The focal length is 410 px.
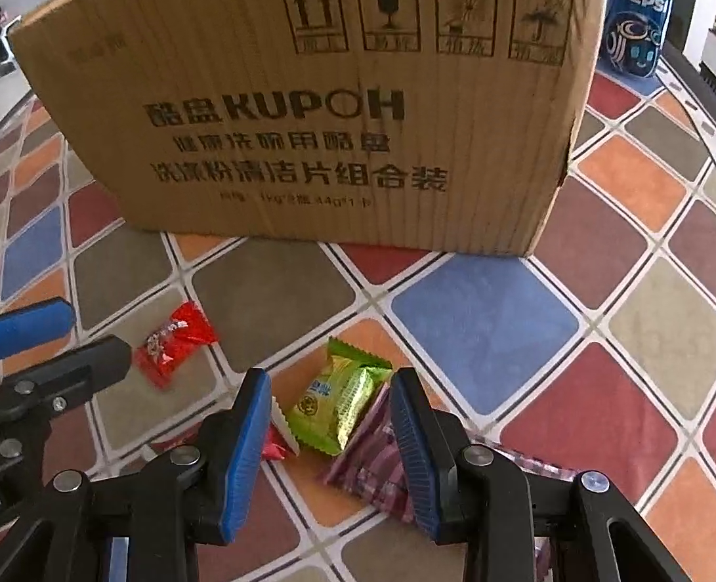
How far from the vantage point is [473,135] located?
127 millimetres

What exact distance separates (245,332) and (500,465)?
5.41 inches

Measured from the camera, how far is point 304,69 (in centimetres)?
11.4

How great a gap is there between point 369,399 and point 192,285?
0.372ft

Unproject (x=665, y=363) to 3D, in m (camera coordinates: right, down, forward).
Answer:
(0.148, 0.037, 0.151)

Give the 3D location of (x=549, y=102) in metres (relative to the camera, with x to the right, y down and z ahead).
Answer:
(0.062, -0.058, 0.108)

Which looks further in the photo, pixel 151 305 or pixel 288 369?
pixel 151 305

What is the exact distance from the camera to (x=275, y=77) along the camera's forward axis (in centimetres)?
11.8

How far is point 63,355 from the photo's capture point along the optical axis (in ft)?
0.356

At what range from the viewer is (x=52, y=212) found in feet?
0.844

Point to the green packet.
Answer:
(339, 396)

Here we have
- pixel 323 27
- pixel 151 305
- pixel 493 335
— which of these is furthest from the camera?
pixel 151 305

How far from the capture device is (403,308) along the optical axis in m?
0.183

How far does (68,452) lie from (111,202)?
18.0 centimetres

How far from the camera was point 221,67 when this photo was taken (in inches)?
4.56

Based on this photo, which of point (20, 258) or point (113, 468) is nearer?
point (113, 468)

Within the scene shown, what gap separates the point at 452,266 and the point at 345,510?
120mm

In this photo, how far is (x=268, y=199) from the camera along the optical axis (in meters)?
0.178
